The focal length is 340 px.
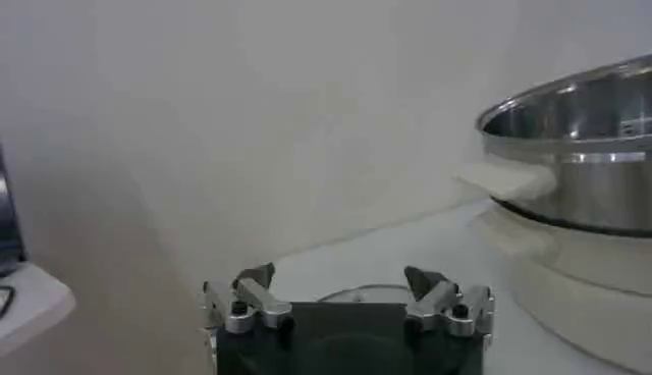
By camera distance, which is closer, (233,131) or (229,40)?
(229,40)

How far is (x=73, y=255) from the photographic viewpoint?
74.0 centimetres

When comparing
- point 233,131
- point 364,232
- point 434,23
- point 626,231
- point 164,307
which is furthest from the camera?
point 164,307

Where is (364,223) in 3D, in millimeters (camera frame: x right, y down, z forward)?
(84, 75, 700)

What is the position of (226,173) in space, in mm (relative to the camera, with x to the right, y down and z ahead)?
(-193, -28, 668)

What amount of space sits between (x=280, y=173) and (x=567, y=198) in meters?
0.496

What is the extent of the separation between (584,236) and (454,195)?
0.423 m

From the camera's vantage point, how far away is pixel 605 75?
0.395m

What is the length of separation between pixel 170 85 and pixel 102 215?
12.72 inches

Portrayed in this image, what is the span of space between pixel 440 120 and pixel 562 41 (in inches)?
9.11

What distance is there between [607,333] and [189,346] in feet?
2.772

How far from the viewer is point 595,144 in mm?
222

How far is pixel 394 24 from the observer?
0.564 m

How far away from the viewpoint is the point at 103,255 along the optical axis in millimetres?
739

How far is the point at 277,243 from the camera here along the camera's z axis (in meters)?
0.722

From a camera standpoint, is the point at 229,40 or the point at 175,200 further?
the point at 175,200

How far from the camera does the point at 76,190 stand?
0.682 meters

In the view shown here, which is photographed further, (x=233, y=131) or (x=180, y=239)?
(x=180, y=239)

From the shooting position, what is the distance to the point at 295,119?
0.627 meters

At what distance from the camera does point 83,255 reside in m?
0.740

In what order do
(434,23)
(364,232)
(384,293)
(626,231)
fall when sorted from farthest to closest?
1. (364,232)
2. (434,23)
3. (384,293)
4. (626,231)

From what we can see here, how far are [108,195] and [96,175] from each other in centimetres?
4.5

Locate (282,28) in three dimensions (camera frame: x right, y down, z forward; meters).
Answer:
(-0.070, -0.273, 0.572)
